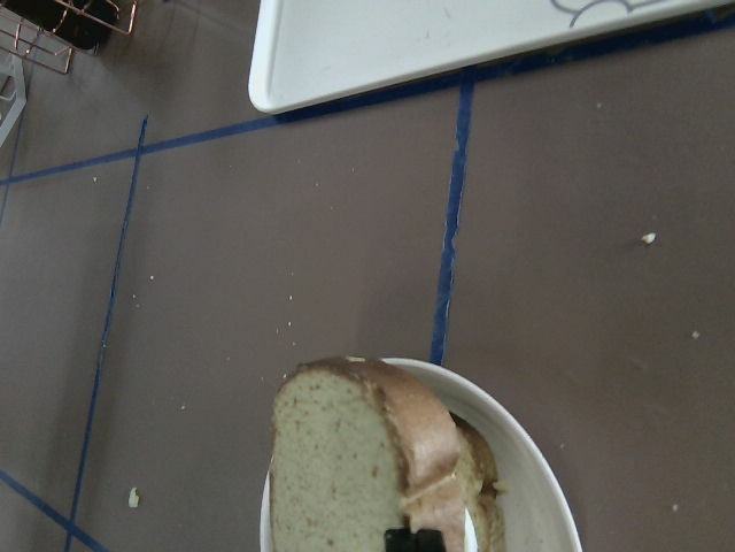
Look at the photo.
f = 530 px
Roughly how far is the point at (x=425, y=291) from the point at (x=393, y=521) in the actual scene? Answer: Roughly 17.4 centimetres
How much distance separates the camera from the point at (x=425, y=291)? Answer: Roughly 32.4 centimetres
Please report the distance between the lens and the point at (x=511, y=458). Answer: Roughly 26.2 centimetres
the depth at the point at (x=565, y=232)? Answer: Roughly 27.7 centimetres
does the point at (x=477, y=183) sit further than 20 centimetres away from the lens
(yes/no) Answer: Yes
